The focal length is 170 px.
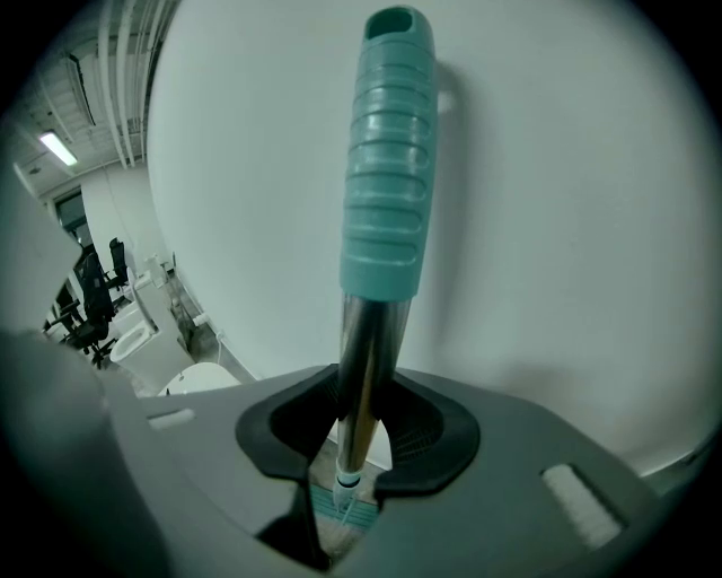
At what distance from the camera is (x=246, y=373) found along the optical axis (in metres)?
0.734

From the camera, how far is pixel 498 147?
5.8cm
